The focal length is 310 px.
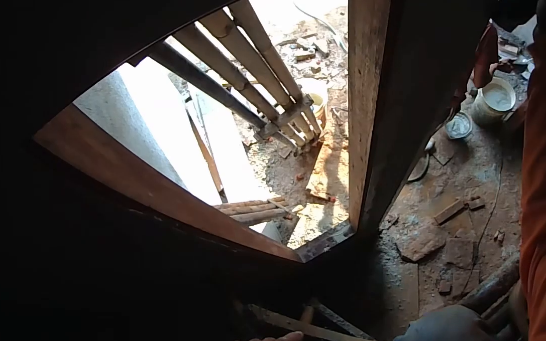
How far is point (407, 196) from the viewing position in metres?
2.135

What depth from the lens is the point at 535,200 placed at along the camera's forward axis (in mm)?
228

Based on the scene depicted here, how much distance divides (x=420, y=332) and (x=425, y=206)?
2.008m

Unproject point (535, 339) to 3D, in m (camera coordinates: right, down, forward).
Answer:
(0.196, 0.155, 0.157)

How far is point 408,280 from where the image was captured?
1944 mm

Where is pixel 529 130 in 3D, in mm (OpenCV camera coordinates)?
(272, -36, 245)

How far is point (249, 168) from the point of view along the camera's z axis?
247.8 centimetres

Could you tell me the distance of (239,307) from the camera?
0.751m

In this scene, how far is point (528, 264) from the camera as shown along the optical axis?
0.713 ft

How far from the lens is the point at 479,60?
108.5cm

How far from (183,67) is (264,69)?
32.7cm

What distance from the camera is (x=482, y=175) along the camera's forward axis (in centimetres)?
202.6

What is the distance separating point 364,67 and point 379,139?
16.6cm

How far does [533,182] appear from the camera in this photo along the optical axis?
23.3cm

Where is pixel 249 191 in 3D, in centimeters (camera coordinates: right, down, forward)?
(-18.3, 16.7, 240.9)
